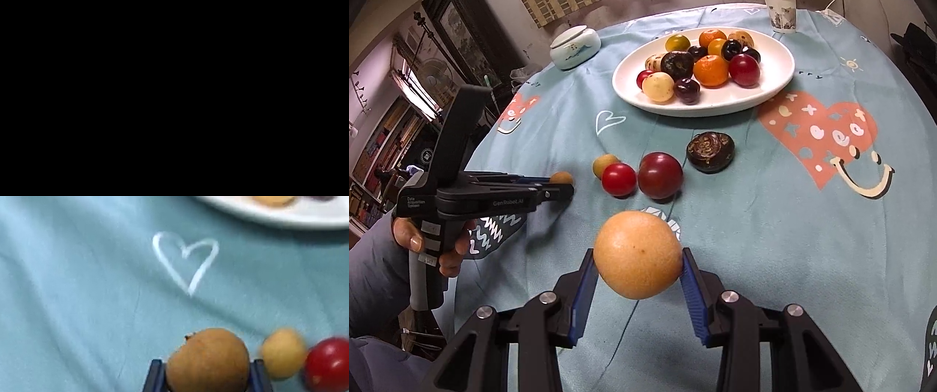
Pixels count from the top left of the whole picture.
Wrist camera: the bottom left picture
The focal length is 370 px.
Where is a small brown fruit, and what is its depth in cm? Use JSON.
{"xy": [207, 370], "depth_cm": 10.8}
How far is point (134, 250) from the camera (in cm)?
23.7
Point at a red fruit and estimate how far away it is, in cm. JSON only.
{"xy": [333, 365], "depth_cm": 17.5}
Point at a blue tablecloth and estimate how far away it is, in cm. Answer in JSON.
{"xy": [24, 230], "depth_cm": 25.3}
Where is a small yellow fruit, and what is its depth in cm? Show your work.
Position in the image: (282, 353)
Edge pixels: (273, 332), (295, 375)
Span in the image = √((295 − 273)² + (375 − 332)²) = 48 px
Actual span ≈ 2.6 cm
Distance from the camera = focal length × actual span ÷ span in the image = 370 × 2.6 ÷ 48 = 20.0 cm
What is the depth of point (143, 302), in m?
0.221
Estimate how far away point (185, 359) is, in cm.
11.1
